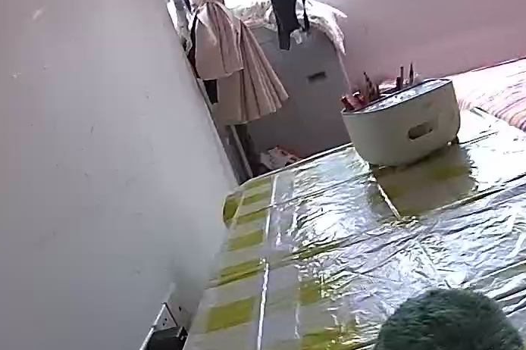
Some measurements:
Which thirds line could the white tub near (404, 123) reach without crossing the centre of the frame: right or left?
right
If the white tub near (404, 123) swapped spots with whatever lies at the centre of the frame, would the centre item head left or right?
right
